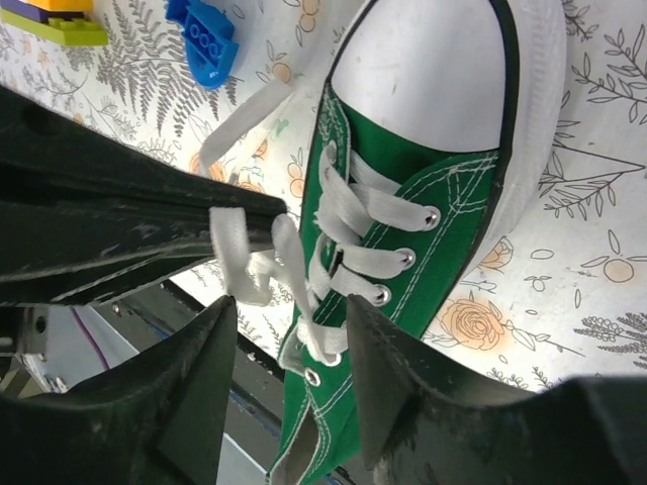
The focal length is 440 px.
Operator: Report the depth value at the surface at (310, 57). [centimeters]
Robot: ~21.2 cm
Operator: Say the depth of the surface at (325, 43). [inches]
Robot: ~8.1 in
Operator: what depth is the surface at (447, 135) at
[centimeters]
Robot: ~14.3 cm
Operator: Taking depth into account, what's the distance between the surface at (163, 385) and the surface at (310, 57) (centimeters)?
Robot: ~18.3 cm
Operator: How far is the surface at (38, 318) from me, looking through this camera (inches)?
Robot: ~5.7 in
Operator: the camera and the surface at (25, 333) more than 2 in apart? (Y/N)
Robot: Y
